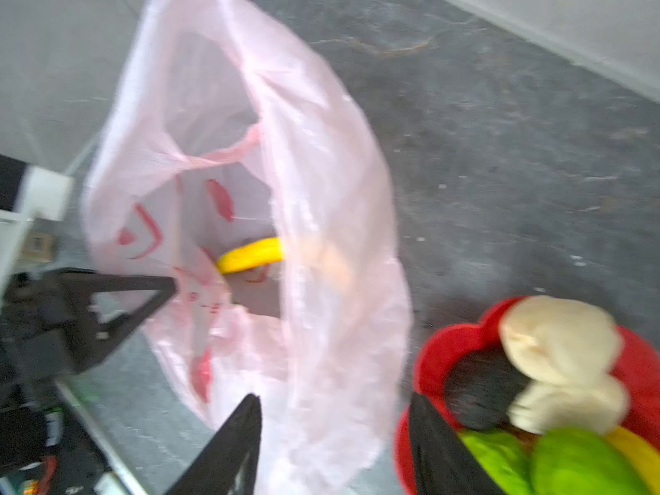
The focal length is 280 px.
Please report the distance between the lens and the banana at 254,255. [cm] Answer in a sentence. From the viewpoint of this photo, the banana at 254,255 is 32.9cm away.
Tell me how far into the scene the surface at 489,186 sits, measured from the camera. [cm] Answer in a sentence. In this image, the depth of the surface at 489,186 is roughly 33.5cm.
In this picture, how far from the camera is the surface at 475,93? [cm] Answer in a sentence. The depth of the surface at 475,93 is 36.3cm.
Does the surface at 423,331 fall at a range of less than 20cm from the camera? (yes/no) no
